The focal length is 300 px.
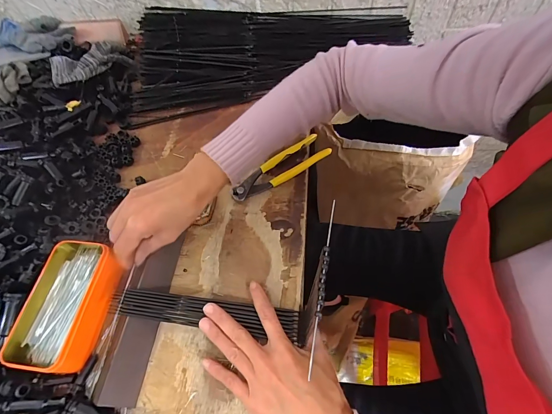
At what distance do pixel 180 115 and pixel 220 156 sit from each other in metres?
0.243

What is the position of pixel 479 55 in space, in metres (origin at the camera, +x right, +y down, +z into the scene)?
(0.173, -0.128, 0.251)

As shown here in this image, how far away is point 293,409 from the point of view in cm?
29.5

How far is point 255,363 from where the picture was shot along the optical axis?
31.9 centimetres

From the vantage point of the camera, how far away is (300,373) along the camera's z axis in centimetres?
31.0

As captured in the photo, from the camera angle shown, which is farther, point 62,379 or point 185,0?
point 185,0

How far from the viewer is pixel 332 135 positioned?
721 millimetres

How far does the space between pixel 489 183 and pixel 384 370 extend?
897 mm

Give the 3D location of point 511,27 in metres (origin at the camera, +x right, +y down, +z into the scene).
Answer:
(0.189, -0.144, 0.237)

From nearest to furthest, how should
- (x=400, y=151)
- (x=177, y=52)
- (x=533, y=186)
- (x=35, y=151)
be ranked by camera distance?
(x=533, y=186) → (x=35, y=151) → (x=177, y=52) → (x=400, y=151)

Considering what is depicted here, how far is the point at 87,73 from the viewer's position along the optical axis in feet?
1.777

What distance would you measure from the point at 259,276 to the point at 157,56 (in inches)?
17.77

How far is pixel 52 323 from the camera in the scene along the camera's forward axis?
0.365m

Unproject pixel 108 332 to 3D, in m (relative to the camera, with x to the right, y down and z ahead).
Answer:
(-0.204, 0.153, 0.373)

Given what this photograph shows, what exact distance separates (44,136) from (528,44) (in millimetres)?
643

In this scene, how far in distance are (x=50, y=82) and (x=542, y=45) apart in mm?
684

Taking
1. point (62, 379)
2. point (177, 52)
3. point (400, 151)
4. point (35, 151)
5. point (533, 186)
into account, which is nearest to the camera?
point (533, 186)

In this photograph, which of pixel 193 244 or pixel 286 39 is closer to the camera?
pixel 193 244

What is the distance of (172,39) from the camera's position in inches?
21.91

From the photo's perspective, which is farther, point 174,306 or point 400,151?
point 400,151

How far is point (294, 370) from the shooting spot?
31.3 cm

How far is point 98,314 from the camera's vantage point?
374 millimetres

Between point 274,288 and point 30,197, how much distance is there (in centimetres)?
39.7
